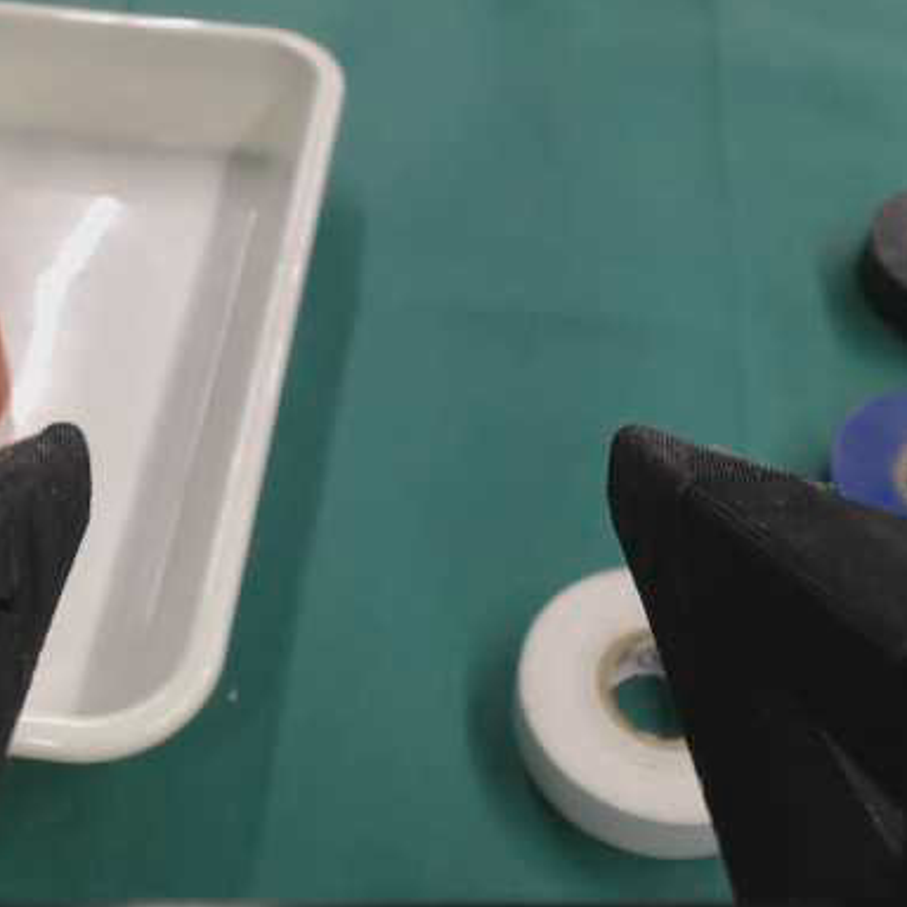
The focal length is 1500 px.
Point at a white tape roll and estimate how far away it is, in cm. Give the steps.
Location: (624, 782)
Edge pixels: (556, 599), (637, 851)
Size in the image = √((637 - 556)² + (851 - 599)²) = 265 px
Physical size ≈ 6.8 cm
Distance = focal length · physical size / size in the image = 1500 · 6.8 / 265 = 38.5 cm
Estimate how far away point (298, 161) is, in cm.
50.0
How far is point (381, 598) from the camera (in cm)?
42.7
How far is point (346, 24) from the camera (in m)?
0.61
